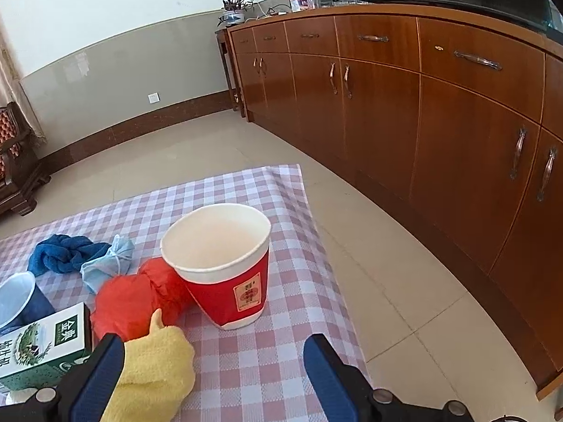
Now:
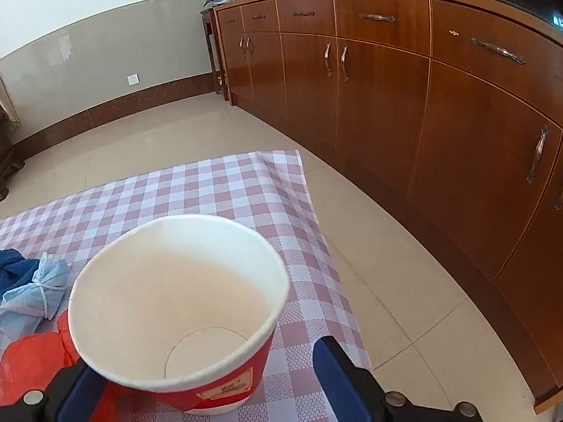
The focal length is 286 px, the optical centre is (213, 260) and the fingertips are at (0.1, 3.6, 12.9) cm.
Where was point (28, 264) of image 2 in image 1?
[97, 246]
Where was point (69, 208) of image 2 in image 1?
[123, 209]
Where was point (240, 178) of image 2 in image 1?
[255, 186]
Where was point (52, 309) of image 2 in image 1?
[123, 272]
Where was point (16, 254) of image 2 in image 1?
[86, 239]
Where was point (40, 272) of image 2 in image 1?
[114, 246]
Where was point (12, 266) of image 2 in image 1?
[85, 248]
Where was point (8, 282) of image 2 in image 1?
[81, 259]
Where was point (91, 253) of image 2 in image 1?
[147, 238]
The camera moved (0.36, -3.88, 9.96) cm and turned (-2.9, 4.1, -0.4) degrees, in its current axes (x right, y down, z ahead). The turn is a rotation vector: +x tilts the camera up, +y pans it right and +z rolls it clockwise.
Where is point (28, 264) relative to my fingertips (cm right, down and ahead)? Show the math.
Same point in image 1: (97, 246)
Lens distortion: too large to triangulate
Depth by eye: about 21.8 cm
Right of the camera: about -16.6 cm
Down from the camera: about 0.4 cm
Offset = (right, down, depth) - fingertips = (-16.6, 0.4, 21.8) - (0.1, 3.6, 12.9) = (-16.7, -3.2, 8.9) cm
Between the fingers? no
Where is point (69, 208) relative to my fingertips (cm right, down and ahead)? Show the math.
Same point in image 1: (123, 209)
Lens distortion: too large to triangulate
Depth by eye: about 30.2 cm
Right of the camera: about -16.9 cm
Down from the camera: about -6.2 cm
Offset = (right, down, depth) - fingertips = (-16.9, -6.2, 30.2) - (0.1, 3.6, 12.9) = (-17.0, -9.8, 17.3) cm
Between the fingers? no
